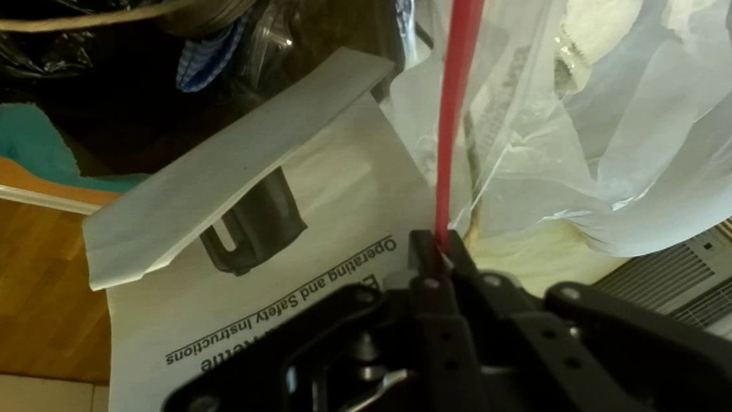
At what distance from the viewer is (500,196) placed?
394 millimetres

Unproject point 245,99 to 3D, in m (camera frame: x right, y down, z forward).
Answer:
(-0.082, -0.072, 0.321)

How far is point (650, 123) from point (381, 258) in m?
0.295

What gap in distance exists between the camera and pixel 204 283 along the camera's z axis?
17.8cm

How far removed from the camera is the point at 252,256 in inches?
7.05

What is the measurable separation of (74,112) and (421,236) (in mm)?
216

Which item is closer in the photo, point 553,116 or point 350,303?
point 350,303

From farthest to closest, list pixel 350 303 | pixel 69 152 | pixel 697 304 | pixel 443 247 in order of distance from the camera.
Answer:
1. pixel 697 304
2. pixel 69 152
3. pixel 443 247
4. pixel 350 303

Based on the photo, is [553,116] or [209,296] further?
[553,116]

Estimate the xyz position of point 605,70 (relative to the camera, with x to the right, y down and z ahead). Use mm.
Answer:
(191, -109, 389)

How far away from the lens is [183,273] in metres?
0.182

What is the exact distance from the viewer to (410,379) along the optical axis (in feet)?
0.310

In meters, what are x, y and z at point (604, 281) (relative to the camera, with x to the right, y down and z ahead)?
(0.624, 0.199, 1.278)

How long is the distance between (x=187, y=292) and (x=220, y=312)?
0.054ft

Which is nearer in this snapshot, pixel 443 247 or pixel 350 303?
pixel 350 303

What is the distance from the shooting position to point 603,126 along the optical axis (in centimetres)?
38.0

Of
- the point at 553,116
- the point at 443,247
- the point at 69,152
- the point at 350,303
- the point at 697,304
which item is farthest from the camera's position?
the point at 697,304

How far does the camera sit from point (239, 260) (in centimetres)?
17.9

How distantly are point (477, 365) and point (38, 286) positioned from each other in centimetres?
198.6

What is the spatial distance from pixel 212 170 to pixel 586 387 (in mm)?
146

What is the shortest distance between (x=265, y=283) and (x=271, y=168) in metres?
0.043

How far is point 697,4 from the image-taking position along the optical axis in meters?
0.294

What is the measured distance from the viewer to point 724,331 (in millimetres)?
1119
